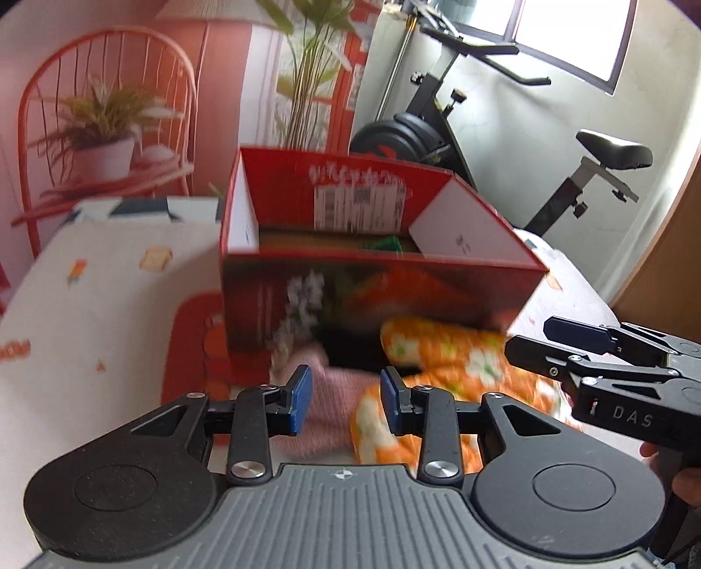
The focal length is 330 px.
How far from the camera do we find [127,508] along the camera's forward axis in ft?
0.133

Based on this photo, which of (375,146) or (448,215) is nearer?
(448,215)

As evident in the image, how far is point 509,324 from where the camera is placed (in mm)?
335

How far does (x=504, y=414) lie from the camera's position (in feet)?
0.260

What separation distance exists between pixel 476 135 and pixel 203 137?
104.2cm

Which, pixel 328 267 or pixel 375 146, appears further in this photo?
pixel 375 146

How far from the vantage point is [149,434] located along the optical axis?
0.236 ft

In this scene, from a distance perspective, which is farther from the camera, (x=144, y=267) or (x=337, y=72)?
(x=337, y=72)

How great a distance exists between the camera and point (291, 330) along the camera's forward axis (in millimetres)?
262

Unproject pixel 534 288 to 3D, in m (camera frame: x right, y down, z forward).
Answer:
(0.196, -0.008, 0.298)

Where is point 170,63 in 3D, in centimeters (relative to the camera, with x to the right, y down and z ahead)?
(-35.5, -47.4, 46.9)

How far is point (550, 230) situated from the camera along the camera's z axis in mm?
1050

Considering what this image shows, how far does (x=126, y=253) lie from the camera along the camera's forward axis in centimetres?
36.1

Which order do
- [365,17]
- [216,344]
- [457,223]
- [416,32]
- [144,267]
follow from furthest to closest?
[416,32]
[365,17]
[457,223]
[144,267]
[216,344]

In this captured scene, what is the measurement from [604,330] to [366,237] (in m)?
0.357

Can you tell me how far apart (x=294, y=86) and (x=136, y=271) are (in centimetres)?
63.1

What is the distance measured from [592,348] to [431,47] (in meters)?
1.440

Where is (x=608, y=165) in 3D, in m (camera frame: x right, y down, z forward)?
(0.697, -0.346, 0.600)

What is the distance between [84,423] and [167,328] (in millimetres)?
132

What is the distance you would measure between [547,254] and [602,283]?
0.539 metres

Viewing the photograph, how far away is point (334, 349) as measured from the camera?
262mm

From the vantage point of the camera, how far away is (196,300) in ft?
1.092

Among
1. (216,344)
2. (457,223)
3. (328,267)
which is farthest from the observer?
(457,223)
